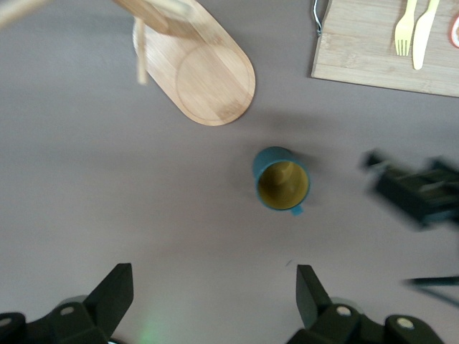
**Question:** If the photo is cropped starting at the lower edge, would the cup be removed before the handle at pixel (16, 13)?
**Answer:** yes

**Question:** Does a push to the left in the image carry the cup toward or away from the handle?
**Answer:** toward

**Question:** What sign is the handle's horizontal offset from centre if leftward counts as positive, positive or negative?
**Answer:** positive

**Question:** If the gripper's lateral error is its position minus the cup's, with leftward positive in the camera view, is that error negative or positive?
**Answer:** positive

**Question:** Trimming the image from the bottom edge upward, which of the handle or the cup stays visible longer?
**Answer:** the handle

